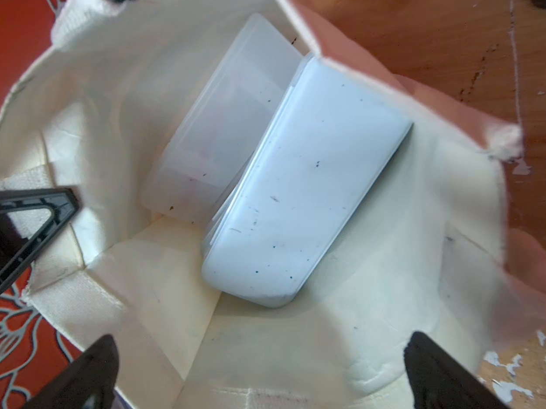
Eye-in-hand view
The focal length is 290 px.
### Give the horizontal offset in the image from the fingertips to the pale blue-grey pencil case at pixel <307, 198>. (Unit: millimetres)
Close to 32 mm to the right.

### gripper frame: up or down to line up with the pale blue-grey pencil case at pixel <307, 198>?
It's down.

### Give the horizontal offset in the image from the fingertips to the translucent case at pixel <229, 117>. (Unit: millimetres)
Close to 32 mm to the left.

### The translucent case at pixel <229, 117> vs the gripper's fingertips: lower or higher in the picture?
The translucent case at pixel <229, 117> is higher in the picture.

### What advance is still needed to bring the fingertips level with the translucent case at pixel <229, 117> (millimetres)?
195 mm or so.

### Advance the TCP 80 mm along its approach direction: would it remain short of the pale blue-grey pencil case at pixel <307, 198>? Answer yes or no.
Yes

